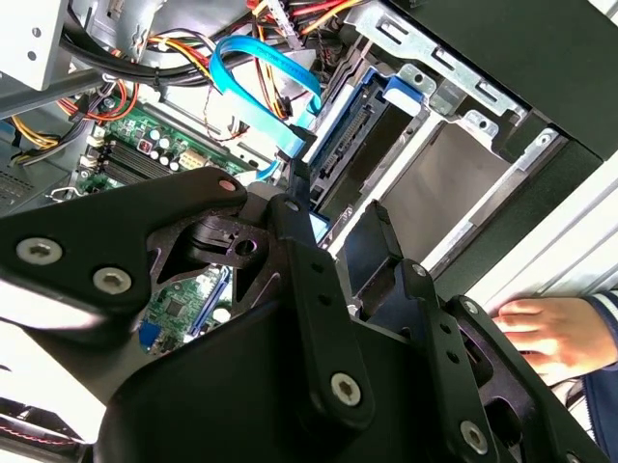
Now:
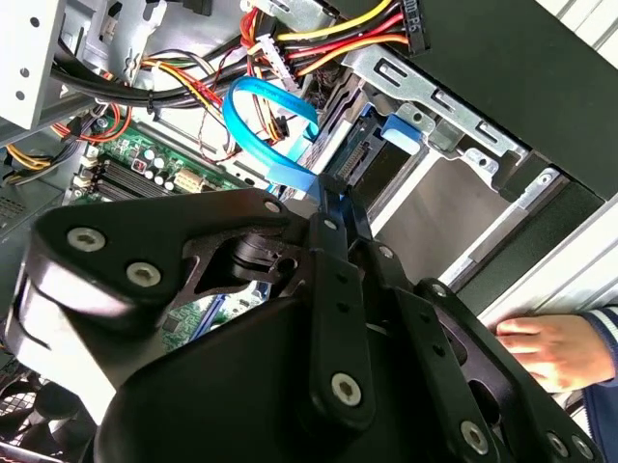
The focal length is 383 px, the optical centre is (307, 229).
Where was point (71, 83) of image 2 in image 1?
[79, 55]
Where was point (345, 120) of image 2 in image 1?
[347, 85]
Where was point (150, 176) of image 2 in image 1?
[155, 156]
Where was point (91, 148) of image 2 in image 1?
[97, 128]
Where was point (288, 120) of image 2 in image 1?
[292, 100]
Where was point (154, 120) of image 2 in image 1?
[160, 101]
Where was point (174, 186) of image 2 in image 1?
[179, 167]
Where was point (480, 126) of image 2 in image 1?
[480, 85]
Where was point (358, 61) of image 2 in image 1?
[361, 18]
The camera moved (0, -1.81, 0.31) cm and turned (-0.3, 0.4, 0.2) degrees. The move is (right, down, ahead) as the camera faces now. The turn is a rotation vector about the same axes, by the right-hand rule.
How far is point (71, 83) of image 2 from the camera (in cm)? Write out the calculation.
Match in image 1: (79, 55)
Lens distortion: small
Corrected for the turn = (79, 55) rotated by (0.3, -0.4, -0.2) degrees = (74, 53)
Shift in y = 53 - 83 = -30 px
Pixels from centre = 53 - 229 = -176 px
Depth = (focal length * move down - pixels from centre * move ahead) / shift = (383 * (-1.81) - (-176) * 0.31) / (-30) = (-693.23 - (-54.56)) / (-30) = -638.67 / (-30) = 21.3 cm
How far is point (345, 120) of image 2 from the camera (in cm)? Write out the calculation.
Match in image 1: (347, 85)
Lens distortion: small
Corrected for the turn = (347, 85) rotated by (0.3, -0.4, -0.2) degrees = (344, 83)
Shift in y = 83 - 120 = -37 px
Pixels from centre = 83 - 229 = -146 px
Depth = (focal length * move down - pixels from centre * move ahead) / shift = (383 * (-1.81) - (-146) * 0.31) / (-37) = (-693.23 - (-45.26)) / (-37) = -647.97 / (-37) = 17.5 cm
